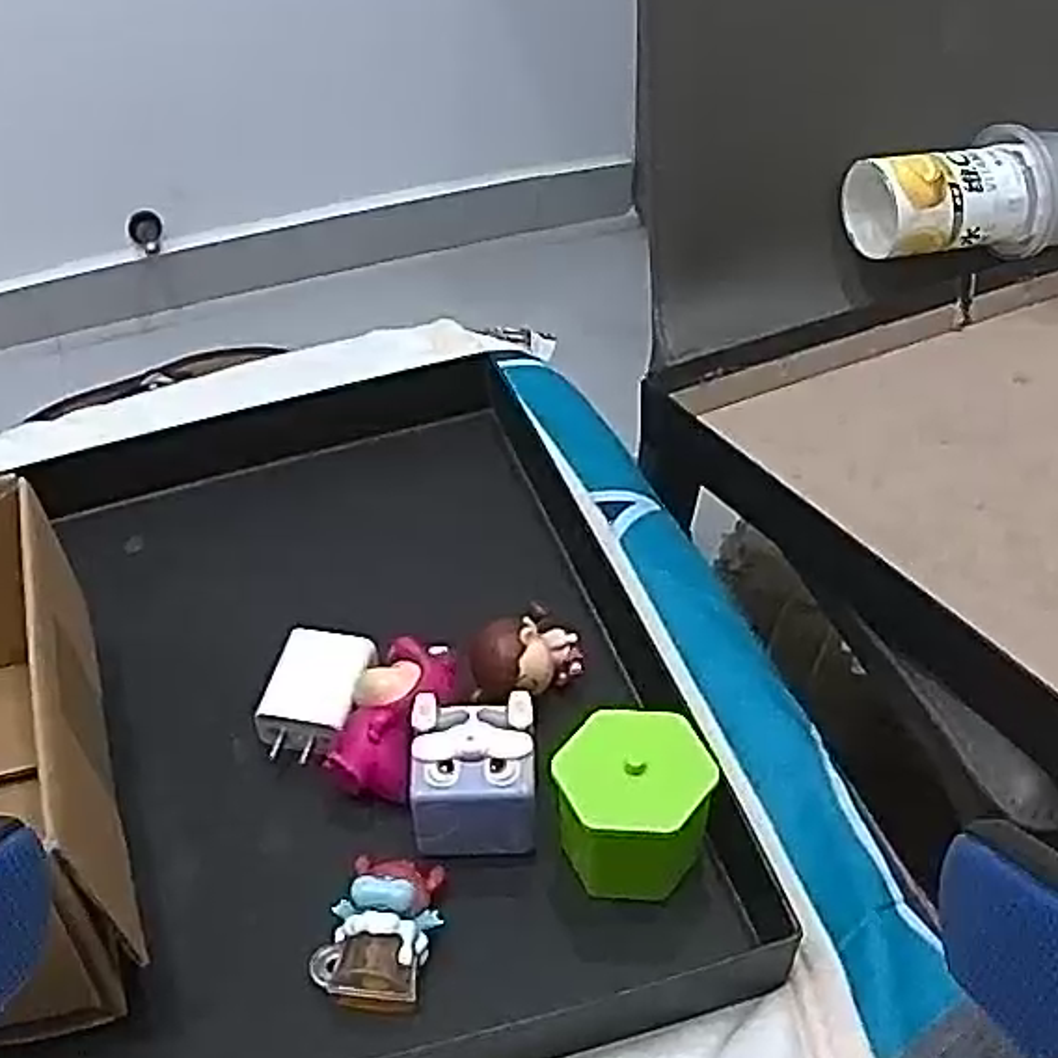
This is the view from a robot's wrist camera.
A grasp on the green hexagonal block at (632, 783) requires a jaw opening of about 51 mm.
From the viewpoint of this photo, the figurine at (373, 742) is 513 mm away.
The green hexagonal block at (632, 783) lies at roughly 465 mm from the camera.
